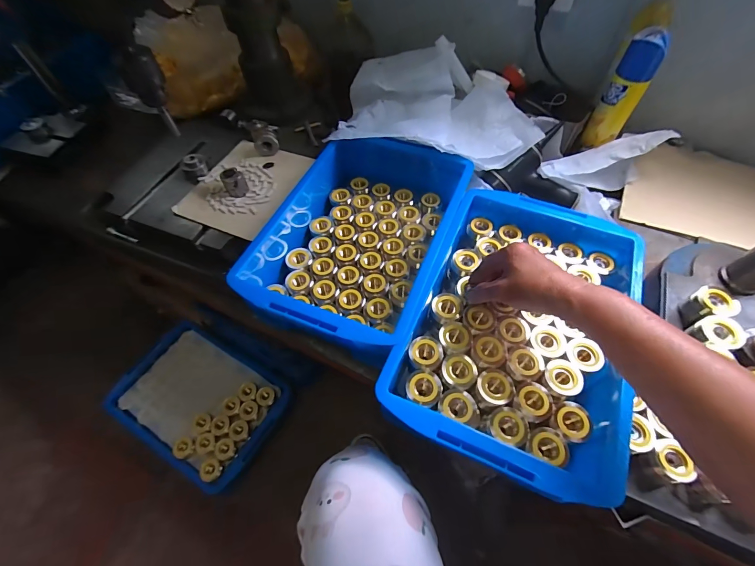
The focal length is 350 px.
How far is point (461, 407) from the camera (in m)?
0.374
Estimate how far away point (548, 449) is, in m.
0.354
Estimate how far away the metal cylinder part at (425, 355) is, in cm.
42.6
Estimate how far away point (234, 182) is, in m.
0.547
